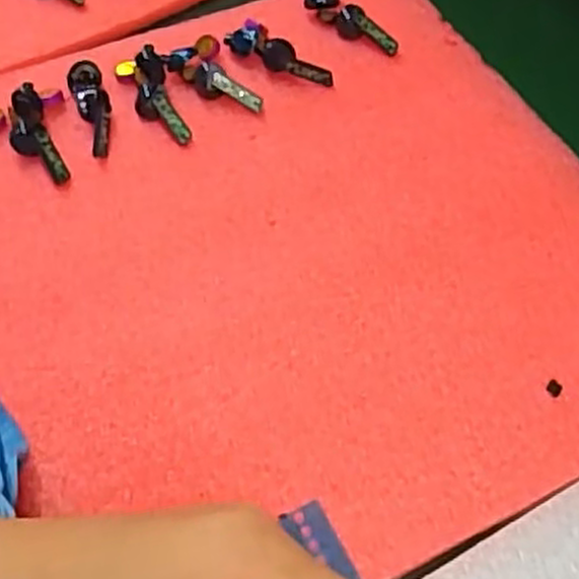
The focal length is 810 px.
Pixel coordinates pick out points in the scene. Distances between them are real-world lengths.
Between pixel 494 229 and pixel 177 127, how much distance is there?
0.458ft

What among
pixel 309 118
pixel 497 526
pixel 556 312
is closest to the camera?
pixel 497 526

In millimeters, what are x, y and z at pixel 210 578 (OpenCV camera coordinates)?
(-16, 58, 175)

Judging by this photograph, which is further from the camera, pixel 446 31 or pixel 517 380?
pixel 446 31

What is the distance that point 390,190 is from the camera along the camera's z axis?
333mm

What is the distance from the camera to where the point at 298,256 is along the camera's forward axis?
316 mm

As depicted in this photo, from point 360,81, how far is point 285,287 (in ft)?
0.384

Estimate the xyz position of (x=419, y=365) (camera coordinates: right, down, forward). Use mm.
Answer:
(46, 26, 291)

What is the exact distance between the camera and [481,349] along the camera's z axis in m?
0.294

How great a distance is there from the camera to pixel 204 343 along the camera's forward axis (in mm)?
294

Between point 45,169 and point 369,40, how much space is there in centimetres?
16.3

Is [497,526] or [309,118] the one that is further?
[309,118]

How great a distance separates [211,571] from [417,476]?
11.0cm

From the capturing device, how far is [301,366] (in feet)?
0.953

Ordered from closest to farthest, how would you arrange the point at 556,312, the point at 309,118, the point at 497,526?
the point at 497,526 < the point at 556,312 < the point at 309,118

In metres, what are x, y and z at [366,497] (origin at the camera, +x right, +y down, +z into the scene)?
(0.024, 0.064, 0.266)

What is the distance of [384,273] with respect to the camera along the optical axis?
1.022 feet

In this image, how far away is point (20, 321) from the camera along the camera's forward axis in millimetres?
298

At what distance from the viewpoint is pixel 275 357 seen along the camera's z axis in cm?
29.2

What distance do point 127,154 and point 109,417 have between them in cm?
11.8

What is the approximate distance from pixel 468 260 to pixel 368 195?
0.049 m

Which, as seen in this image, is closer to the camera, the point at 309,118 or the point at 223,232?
the point at 223,232

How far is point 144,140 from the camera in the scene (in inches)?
13.68
